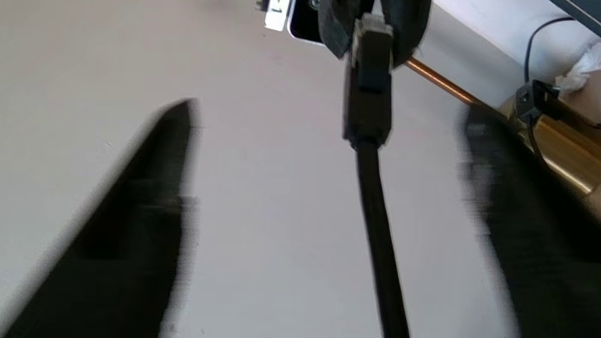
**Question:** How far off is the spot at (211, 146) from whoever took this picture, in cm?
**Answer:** 48.8 centimeters

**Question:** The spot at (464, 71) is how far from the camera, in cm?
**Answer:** 72.9 centimeters

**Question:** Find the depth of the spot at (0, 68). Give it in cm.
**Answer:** 43.5 centimeters

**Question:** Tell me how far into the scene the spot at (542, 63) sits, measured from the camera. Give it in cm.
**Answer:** 77.0 centimeters

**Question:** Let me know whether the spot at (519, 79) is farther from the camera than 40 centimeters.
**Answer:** yes

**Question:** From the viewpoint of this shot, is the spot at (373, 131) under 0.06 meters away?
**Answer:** no

